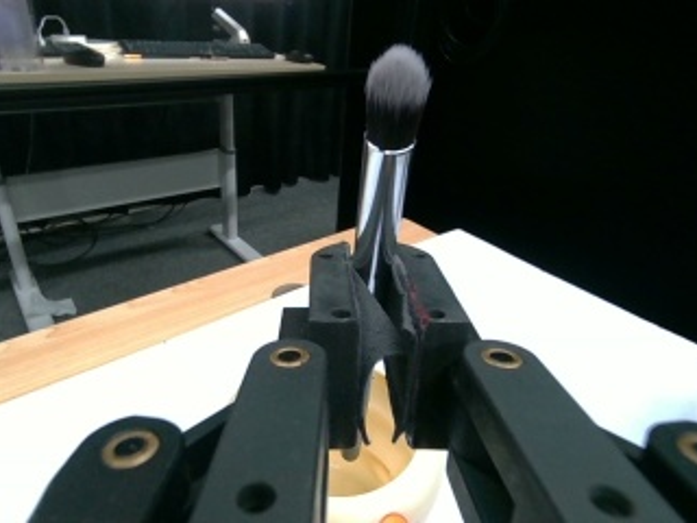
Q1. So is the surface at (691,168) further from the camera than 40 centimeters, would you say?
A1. Yes.

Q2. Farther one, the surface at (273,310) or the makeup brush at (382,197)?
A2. The surface at (273,310) is the more distant one.

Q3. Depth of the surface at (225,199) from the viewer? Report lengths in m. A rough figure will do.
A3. Maybe 1.80 meters.

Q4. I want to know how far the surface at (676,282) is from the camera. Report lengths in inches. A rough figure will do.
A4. About 35 inches from the camera.

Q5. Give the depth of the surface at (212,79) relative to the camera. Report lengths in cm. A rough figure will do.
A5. The depth is 105 centimeters.

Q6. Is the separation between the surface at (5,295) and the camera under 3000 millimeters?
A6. Yes.

